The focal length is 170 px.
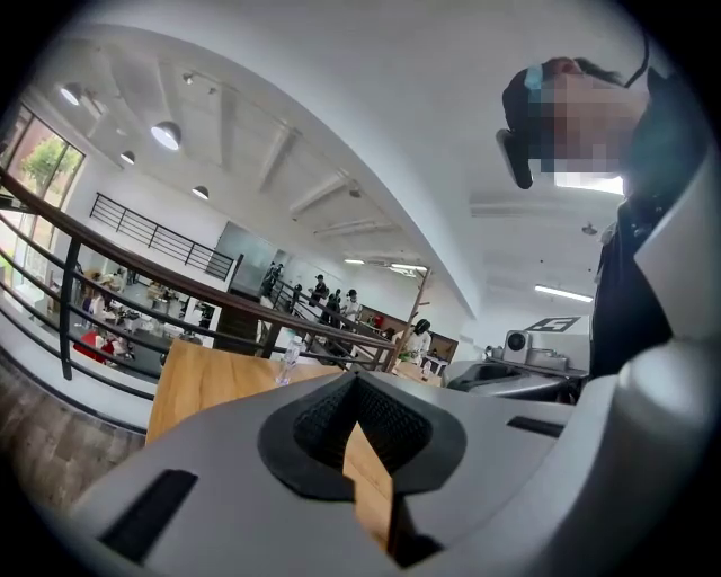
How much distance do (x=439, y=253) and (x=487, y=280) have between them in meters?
3.40

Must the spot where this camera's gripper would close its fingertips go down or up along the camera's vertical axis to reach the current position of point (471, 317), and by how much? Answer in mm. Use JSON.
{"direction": "down", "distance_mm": 725}

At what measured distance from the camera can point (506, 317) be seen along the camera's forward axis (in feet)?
12.00

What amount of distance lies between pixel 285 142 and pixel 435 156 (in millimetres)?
3037

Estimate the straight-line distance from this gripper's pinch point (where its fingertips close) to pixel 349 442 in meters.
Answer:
0.62

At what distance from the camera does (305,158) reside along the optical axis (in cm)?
310.4

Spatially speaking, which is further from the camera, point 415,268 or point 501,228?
point 415,268

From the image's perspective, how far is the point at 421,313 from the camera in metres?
5.34

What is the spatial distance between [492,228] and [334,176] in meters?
3.45

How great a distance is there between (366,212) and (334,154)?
3.31 m

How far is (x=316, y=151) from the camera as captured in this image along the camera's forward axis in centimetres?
283.8

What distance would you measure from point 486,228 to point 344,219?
378.5cm

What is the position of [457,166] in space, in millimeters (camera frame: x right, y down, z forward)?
(1392, -1689, 1863)

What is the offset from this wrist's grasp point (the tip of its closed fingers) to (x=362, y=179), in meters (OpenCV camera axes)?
(0.029, -0.925, 1.126)

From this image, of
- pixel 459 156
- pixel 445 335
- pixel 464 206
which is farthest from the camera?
pixel 445 335

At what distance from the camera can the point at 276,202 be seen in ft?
17.68

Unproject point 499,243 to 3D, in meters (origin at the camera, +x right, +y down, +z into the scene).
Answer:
(2.845, -0.878, 2.776)

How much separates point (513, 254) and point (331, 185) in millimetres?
4319

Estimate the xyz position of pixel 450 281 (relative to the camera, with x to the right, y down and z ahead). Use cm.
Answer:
(146.9, -10.4, 250.8)

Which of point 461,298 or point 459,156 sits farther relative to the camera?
point 461,298

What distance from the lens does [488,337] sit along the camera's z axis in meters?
3.78

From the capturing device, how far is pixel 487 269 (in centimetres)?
376.6

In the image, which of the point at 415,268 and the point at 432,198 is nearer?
the point at 432,198

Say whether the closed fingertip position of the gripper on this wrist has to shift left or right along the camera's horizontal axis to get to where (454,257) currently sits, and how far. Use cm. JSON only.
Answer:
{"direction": "right", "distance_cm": 144.9}

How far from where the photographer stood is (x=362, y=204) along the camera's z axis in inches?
155.23

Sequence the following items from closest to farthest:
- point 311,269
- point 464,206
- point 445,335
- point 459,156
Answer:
1. point 459,156
2. point 464,206
3. point 445,335
4. point 311,269

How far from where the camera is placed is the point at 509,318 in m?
3.60
